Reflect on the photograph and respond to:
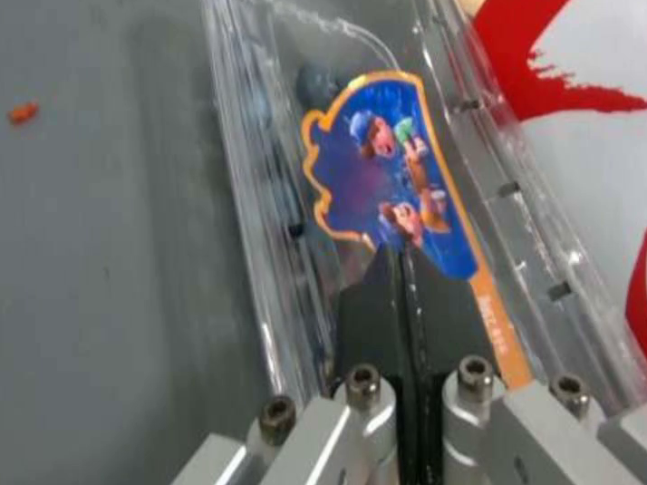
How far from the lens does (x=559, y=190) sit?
0.257 m

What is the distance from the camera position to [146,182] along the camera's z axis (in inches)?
5.71

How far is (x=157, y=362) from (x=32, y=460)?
3.0 cm

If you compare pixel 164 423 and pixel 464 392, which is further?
pixel 164 423

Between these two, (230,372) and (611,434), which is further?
(230,372)

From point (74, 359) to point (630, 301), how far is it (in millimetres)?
250

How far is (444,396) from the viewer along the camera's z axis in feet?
0.308

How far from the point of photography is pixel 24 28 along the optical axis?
0.496ft

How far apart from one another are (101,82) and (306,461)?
126 mm

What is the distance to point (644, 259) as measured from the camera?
217 mm

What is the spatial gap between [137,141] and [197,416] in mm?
72

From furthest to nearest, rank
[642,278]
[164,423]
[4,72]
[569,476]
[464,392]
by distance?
[642,278], [4,72], [164,423], [464,392], [569,476]

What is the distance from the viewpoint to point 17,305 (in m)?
0.112

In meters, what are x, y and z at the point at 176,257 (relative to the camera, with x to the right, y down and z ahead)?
(-0.044, 0.004, 0.137)

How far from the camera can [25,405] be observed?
0.103 m

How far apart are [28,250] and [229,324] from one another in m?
0.053

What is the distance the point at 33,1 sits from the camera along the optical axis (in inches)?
6.22

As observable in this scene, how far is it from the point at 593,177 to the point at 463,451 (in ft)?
0.659

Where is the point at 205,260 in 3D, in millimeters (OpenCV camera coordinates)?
(-36, 4, 142)

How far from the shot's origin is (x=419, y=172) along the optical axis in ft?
0.562

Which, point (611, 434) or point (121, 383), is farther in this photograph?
point (121, 383)

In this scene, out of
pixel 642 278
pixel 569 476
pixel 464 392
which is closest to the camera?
pixel 569 476

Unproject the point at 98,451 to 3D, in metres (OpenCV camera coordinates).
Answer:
(-0.051, 0.036, 0.105)
